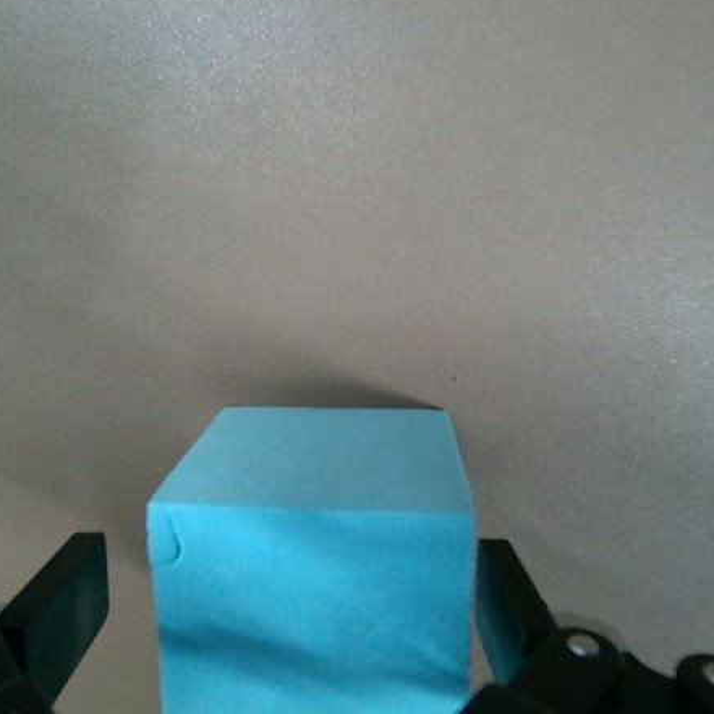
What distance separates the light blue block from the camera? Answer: 115 mm
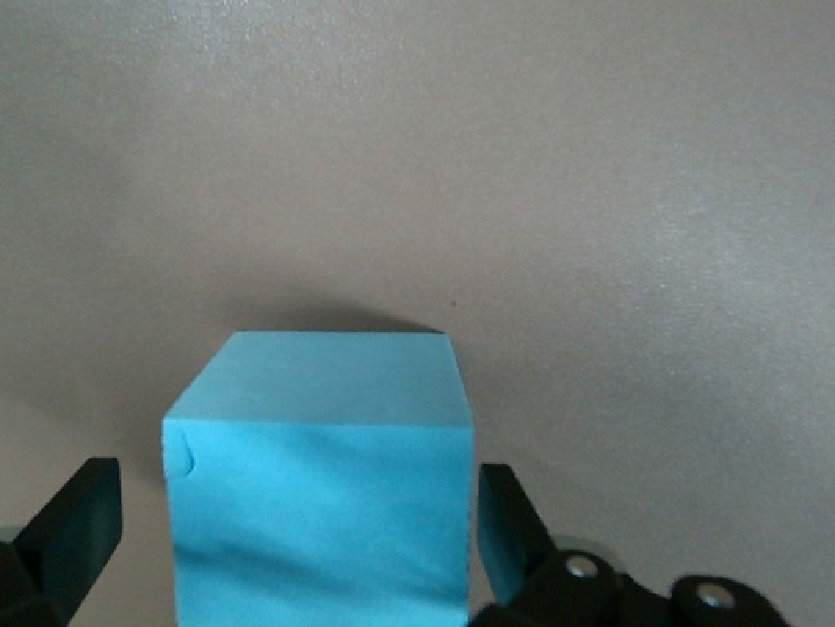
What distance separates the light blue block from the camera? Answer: 118 mm
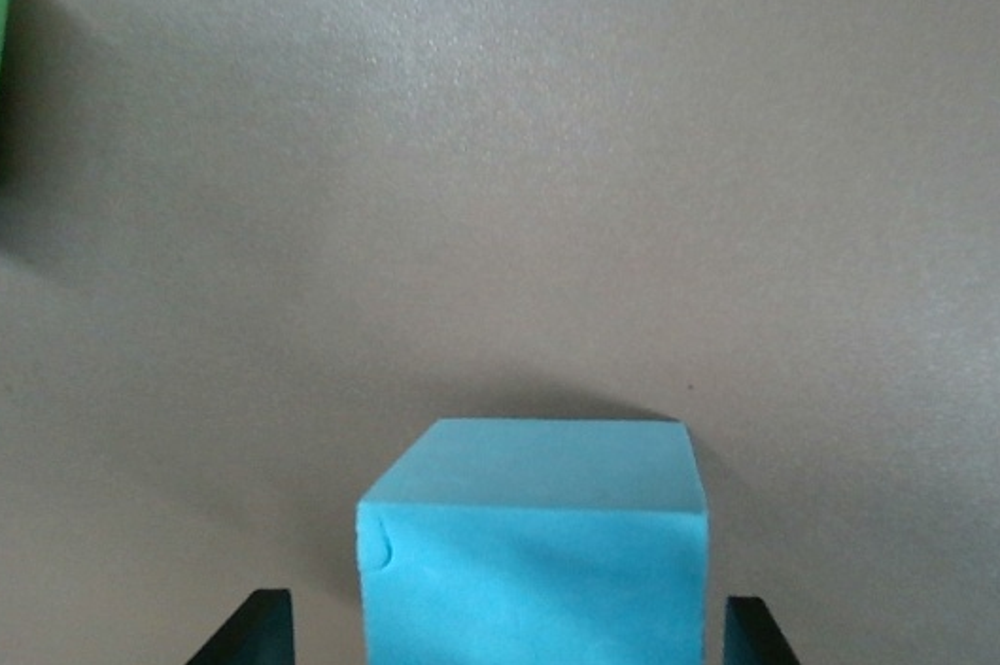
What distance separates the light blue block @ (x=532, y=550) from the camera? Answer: 126 mm
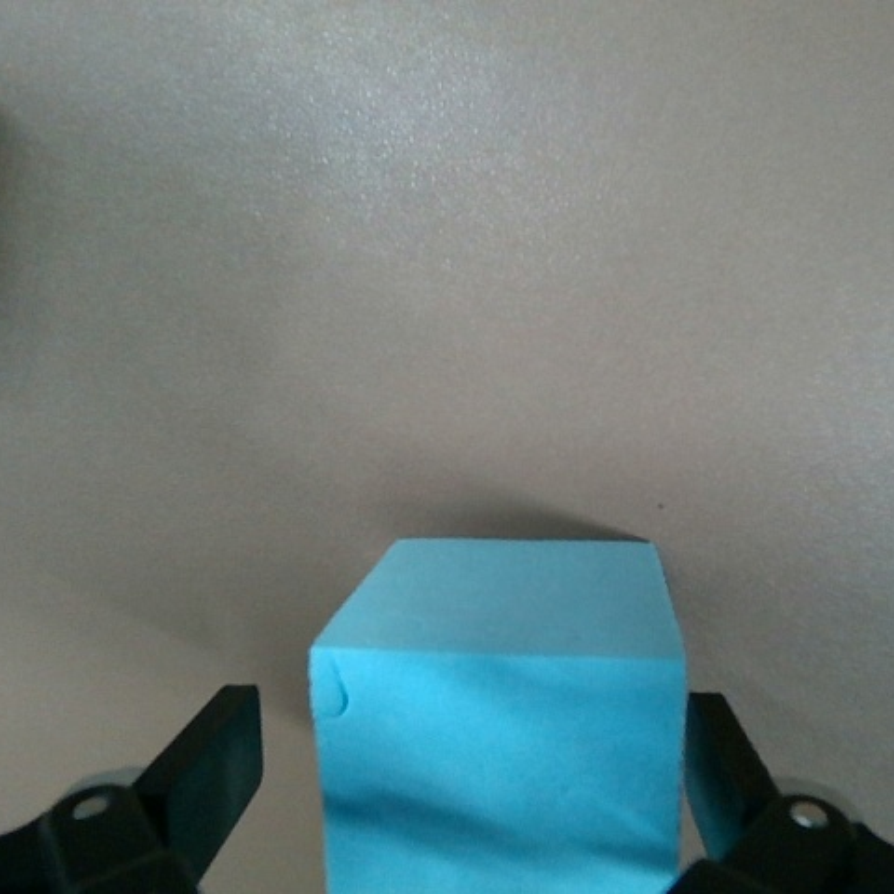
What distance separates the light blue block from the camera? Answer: 116 mm
